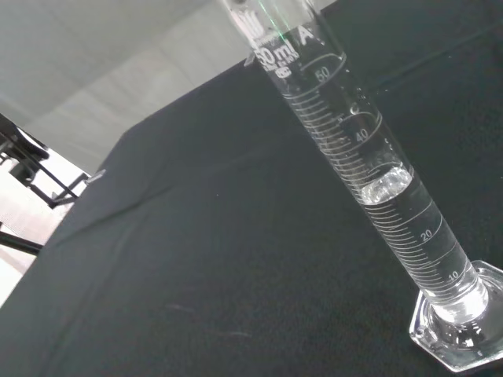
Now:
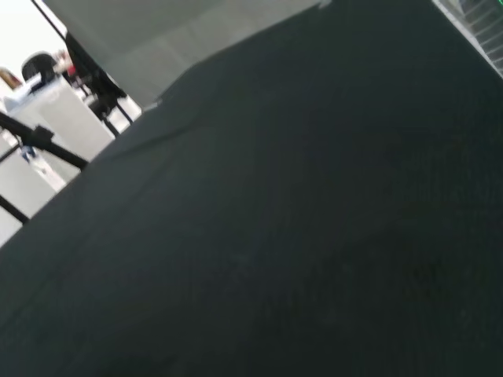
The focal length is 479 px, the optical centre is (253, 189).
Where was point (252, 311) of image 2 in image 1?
out of view
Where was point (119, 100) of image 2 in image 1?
[42, 162]
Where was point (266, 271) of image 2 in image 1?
[265, 341]
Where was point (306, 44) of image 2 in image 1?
[240, 105]
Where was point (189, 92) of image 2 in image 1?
[132, 159]
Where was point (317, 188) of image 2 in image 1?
[290, 252]
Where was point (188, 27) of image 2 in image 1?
[107, 84]
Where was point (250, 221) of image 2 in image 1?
[235, 293]
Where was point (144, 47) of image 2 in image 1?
[64, 109]
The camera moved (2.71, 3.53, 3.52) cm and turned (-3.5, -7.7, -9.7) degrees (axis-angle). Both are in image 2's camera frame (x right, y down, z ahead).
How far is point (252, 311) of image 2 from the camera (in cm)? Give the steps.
Match in image 1: out of view, so can't triangulate
Estimated depth ≈ 26.4 cm
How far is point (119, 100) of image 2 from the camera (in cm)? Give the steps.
Match in image 1: (42, 162)
Lens distortion: small
With the camera's turn undone = (42, 162) rotated by (3.5, 7.7, 9.7) degrees = (123, 106)
Parallax in y = 106 - 100 = 6 px, too small to triangulate
Estimated depth ≈ 337.8 cm
